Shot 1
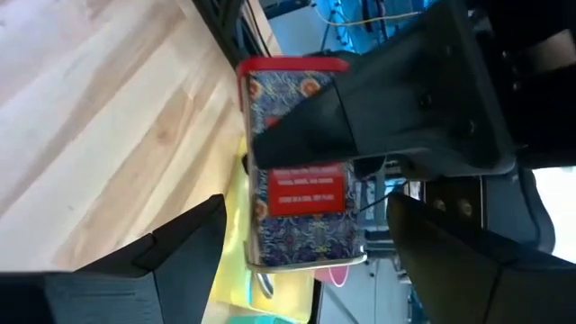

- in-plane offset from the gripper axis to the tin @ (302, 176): left by 0.2 inches; up by 0.5 inches
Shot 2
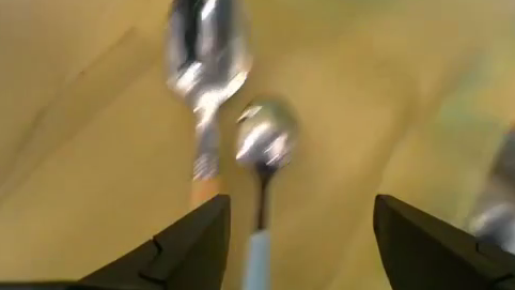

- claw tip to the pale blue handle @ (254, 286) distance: 3.0 inches
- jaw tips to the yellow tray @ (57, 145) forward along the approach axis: 2.6 inches
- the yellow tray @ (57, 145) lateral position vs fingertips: left by 4.7 inches
